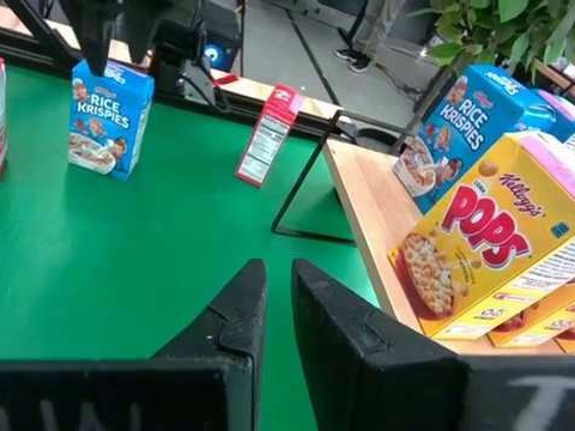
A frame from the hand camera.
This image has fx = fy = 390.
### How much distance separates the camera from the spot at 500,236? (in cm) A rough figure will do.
It's roughly 24 cm from the lens.

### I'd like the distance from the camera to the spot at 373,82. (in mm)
Looks like 3855 mm.

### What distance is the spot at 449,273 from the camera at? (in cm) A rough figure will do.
Roughly 26 cm.

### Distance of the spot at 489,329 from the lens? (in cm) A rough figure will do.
27 cm from the camera.

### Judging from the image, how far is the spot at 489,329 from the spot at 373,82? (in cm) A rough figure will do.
Looks like 389 cm.

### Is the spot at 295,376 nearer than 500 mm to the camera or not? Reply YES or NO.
YES

